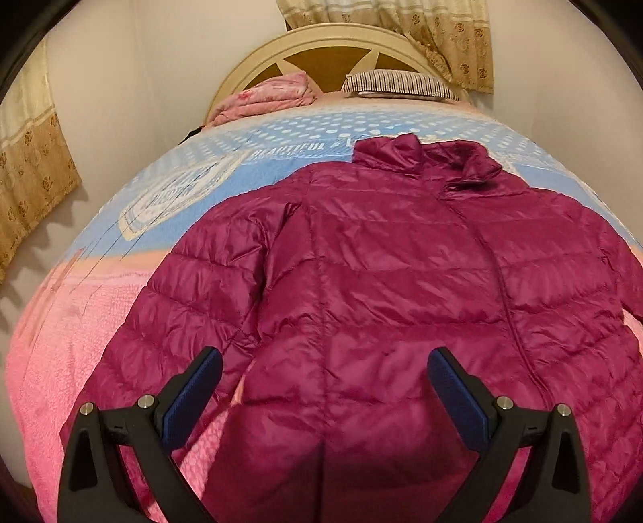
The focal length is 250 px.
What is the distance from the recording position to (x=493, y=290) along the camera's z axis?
0.499 ft

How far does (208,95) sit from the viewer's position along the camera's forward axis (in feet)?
4.279

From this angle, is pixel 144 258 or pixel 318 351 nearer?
pixel 318 351

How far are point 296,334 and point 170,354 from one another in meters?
0.112

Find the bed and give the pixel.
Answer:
[80, 342]

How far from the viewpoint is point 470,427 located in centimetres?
6.2

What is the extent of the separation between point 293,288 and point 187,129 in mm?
2077

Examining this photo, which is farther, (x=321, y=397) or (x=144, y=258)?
(x=144, y=258)

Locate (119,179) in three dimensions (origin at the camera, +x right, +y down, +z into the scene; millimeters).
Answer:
(-1402, -687, 1197)

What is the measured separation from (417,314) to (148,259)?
0.333 metres

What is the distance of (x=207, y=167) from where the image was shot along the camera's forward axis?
502 mm

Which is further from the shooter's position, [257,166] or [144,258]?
[257,166]

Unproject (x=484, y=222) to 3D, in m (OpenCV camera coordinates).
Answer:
(0.162, -0.056, 0.206)

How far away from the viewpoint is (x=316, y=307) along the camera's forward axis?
0.145 m

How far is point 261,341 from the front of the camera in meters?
0.159

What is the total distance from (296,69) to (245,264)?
63.80 inches

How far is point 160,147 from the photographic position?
1544 millimetres

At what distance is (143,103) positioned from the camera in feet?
3.907
